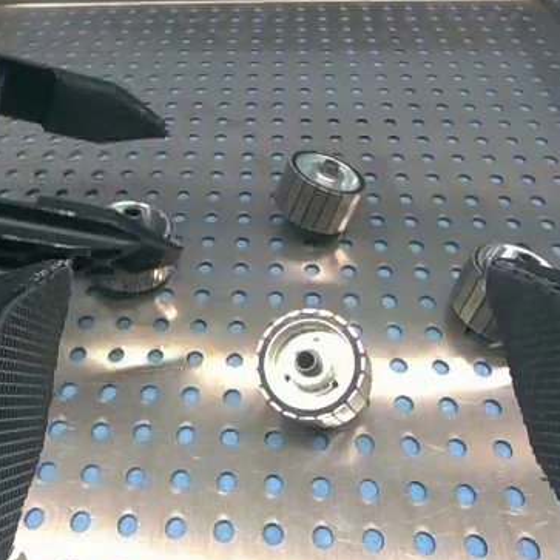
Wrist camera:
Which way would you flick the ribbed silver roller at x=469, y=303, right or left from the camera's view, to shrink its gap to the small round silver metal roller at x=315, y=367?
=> Left
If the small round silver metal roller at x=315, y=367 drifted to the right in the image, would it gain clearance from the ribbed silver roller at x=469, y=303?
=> No
